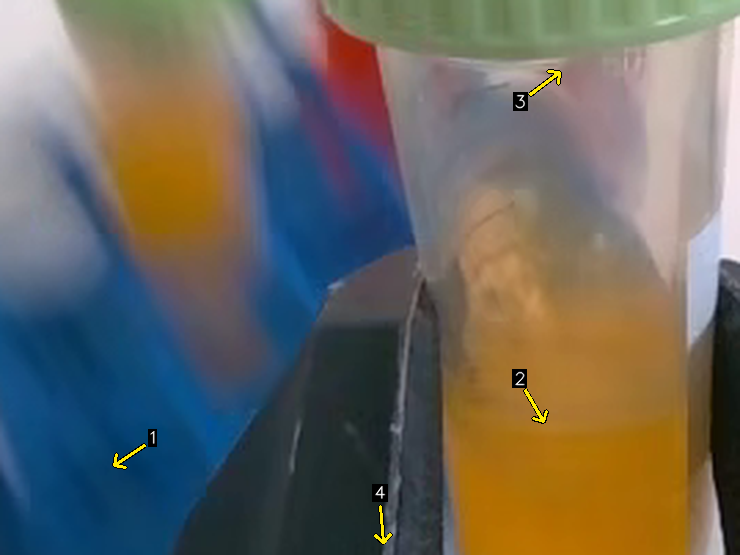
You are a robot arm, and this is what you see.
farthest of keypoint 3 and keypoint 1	keypoint 1
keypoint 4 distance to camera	6 centimetres
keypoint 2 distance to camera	8 centimetres
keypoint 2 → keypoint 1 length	13 centimetres
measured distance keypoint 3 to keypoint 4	3 centimetres
